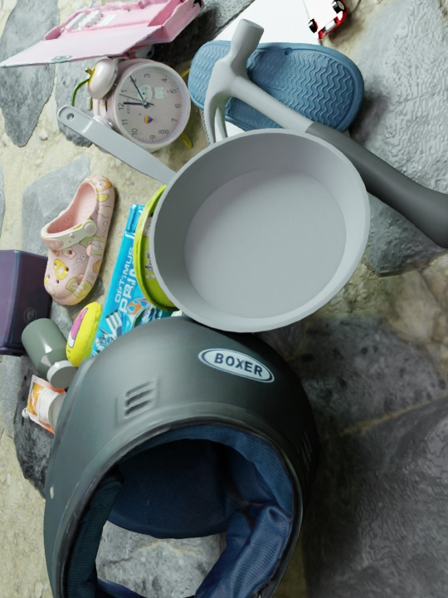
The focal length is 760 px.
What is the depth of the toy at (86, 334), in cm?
104.9
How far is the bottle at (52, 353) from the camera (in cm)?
111.4
